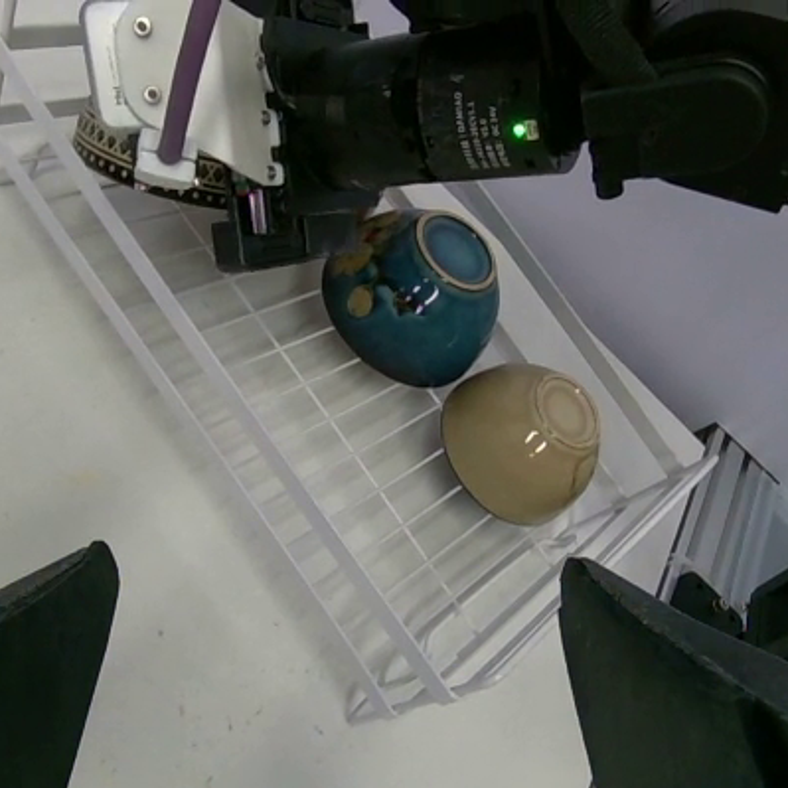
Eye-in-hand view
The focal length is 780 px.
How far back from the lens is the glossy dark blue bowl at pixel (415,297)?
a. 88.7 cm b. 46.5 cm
b
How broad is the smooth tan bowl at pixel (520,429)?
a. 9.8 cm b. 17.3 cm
a
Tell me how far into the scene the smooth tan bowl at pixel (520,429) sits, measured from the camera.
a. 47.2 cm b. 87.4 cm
a
